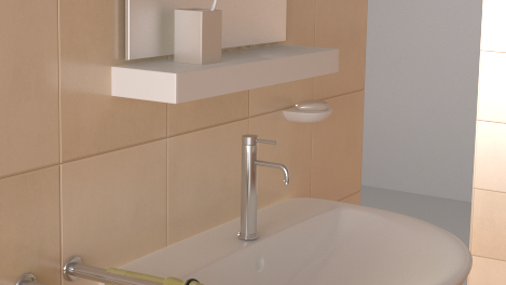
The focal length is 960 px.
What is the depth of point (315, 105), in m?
2.119
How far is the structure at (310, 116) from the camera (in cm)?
213.3
